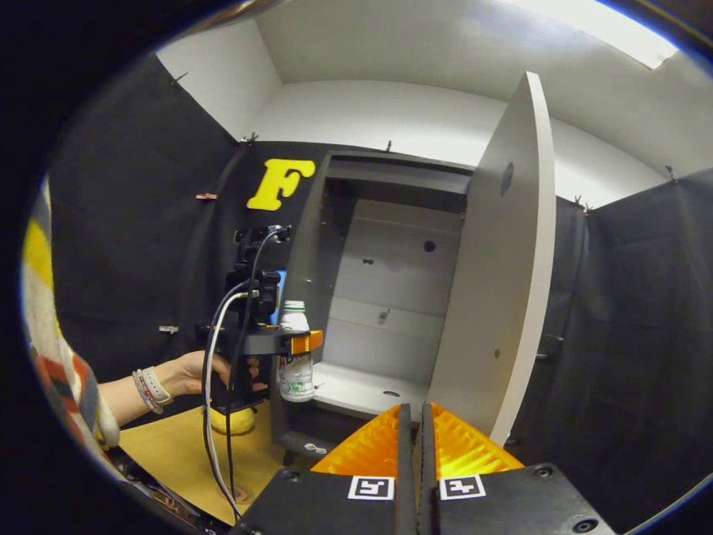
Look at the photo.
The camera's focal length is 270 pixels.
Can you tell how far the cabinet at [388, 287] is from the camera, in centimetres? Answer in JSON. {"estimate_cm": 84.1}
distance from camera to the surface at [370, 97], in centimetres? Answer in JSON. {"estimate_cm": 155.2}
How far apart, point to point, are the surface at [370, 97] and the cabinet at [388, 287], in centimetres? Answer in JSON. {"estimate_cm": 163.1}
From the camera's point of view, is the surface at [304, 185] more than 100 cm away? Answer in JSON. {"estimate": true}
